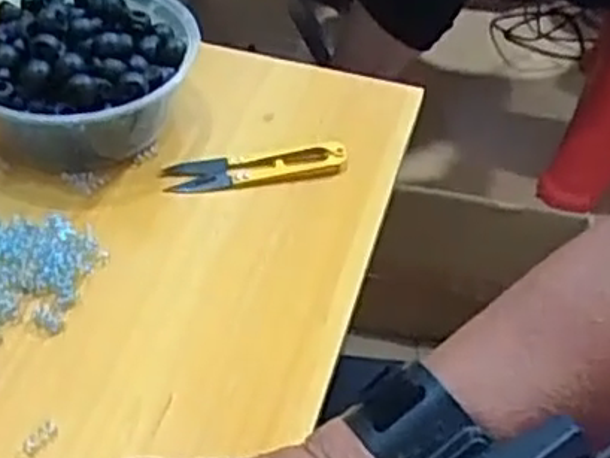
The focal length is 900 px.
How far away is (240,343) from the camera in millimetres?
441

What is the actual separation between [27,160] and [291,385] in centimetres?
20.8

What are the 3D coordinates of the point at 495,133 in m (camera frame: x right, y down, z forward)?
(0.284, -0.143, 1.369)

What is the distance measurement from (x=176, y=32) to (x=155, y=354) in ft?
0.676

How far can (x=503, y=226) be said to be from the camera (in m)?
0.915

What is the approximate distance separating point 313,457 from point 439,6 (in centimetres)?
86.3

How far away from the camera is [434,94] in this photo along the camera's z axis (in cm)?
135.8

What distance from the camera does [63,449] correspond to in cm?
39.8

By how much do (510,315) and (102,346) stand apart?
19.8 centimetres

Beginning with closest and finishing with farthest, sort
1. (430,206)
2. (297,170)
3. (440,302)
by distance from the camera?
(297,170) → (430,206) → (440,302)

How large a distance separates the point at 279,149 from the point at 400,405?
0.236 meters

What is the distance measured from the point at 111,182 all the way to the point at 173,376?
0.136 m

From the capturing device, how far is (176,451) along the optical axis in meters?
0.408

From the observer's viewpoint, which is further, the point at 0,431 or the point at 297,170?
the point at 297,170

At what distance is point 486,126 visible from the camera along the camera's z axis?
1370mm

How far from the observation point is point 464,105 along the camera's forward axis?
137.7cm

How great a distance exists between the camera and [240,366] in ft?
1.419

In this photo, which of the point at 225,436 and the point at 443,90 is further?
the point at 443,90

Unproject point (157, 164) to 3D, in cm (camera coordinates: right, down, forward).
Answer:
(-8.7, -3.8, 52.4)

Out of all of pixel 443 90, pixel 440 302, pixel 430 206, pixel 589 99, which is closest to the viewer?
pixel 430 206

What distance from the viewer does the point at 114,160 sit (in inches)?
20.22

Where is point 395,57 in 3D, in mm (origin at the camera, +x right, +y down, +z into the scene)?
(140, -266, 1408)

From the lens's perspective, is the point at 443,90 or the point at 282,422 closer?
the point at 282,422
